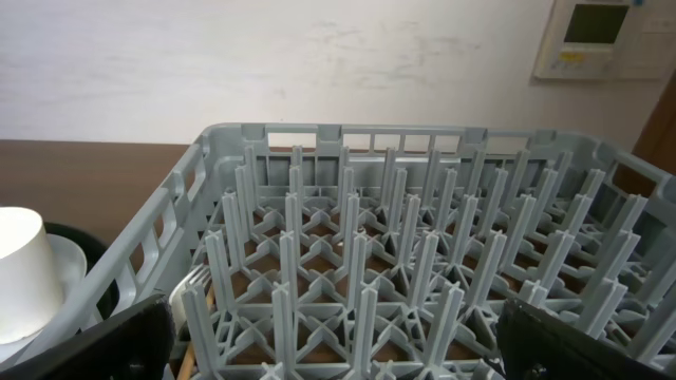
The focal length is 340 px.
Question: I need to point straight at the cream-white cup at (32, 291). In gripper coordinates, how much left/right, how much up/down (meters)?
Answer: Move 0.224 meters left and 0.102 meters down.

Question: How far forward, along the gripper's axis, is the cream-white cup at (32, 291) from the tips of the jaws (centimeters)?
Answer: Estimated 12.2 centimeters.

